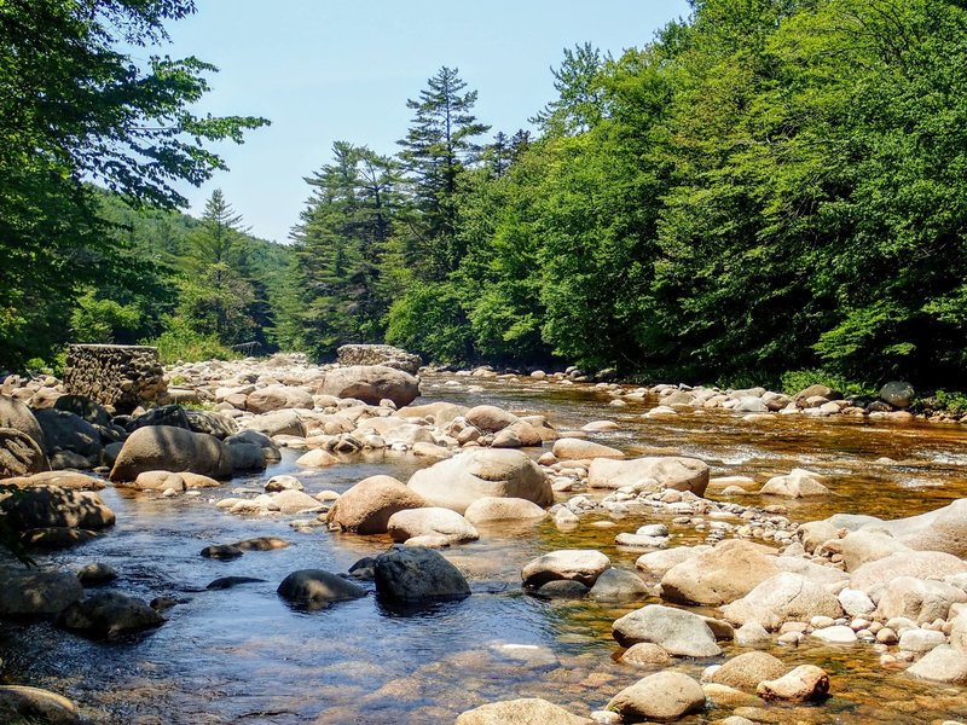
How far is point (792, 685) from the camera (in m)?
4.559
